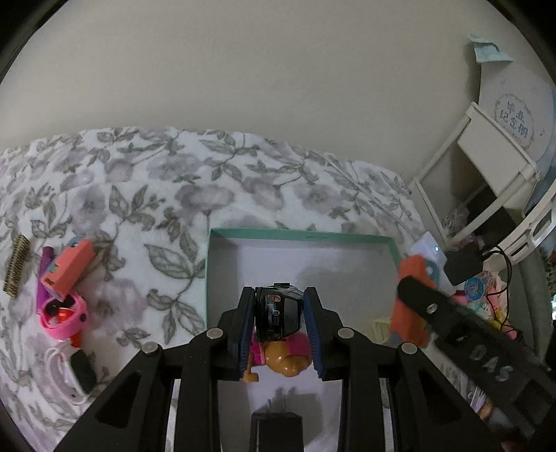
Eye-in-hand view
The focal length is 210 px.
pixel (319, 72) / the green-rimmed white box at (298, 233) distance (cm) = 27.0
shallower of pixel (365, 274) and pixel (345, 213) = pixel (365, 274)
range to pixel (360, 247) (cm) = 25.8
greater camera distance (pixel (319, 72), the green-rimmed white box at (298, 233)) = pixel (319, 72)
pixel (365, 274) ↔ pixel (181, 295) distance (cm) = 20.6
pixel (225, 119) camera range (cm) = 31.8
pixel (181, 295) observed depth (cm) = 17.6
